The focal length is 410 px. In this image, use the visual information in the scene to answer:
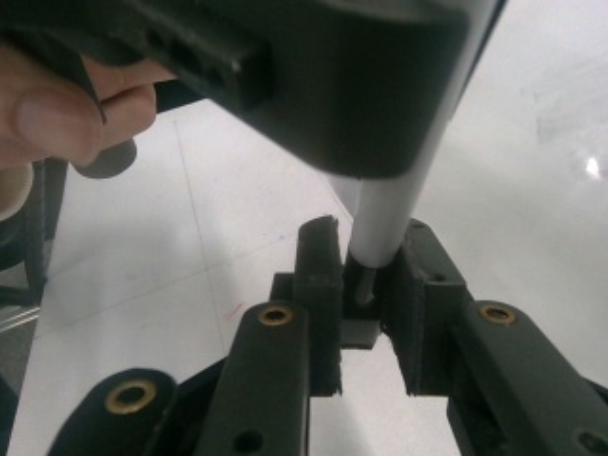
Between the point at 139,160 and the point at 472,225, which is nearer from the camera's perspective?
the point at 472,225

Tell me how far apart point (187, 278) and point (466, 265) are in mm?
164

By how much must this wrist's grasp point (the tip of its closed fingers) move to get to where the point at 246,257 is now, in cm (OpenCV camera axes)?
(-5.0, 1.2, 14.5)

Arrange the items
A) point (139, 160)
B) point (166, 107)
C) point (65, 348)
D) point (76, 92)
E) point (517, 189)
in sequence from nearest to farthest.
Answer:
point (76, 92)
point (517, 189)
point (65, 348)
point (139, 160)
point (166, 107)

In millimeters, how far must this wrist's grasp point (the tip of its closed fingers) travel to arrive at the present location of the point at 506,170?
92

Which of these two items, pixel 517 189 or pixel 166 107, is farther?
pixel 166 107

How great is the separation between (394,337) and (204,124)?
352 mm

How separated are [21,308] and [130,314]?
131.1 centimetres

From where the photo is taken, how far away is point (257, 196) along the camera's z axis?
0.299 meters

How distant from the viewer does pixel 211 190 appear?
316 millimetres

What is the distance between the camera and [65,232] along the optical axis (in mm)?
317

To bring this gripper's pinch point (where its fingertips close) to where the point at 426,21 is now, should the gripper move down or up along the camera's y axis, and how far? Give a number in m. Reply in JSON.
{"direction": "up", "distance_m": 0.031}

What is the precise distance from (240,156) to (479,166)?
21.1 centimetres

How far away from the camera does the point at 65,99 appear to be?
0.088 m

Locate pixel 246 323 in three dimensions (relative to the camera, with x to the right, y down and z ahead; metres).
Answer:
(-0.010, 0.016, 0.069)

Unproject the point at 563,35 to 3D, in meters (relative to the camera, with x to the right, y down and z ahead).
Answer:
(0.106, -0.079, 0.163)

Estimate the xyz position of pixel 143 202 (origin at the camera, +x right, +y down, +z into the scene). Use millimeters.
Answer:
(-123, -20, 324)

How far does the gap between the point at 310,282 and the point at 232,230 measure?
0.206 meters

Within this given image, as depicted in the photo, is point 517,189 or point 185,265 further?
point 185,265

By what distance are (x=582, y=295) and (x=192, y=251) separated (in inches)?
8.49

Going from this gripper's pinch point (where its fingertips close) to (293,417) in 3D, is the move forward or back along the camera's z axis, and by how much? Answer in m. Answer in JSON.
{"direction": "back", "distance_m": 0.061}

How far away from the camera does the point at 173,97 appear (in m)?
0.448

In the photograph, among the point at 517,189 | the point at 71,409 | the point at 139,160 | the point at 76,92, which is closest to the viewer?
the point at 76,92

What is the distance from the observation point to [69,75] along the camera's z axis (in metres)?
0.091

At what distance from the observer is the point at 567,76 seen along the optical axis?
0.156 metres

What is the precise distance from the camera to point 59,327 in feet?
0.815

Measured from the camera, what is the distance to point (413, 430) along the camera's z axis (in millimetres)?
162
